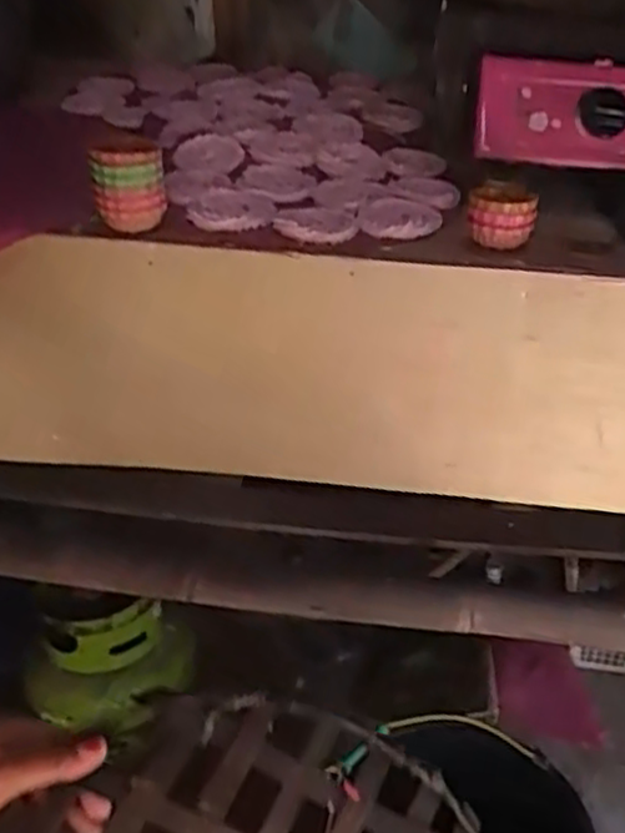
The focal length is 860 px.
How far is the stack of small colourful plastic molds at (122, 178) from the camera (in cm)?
78.2
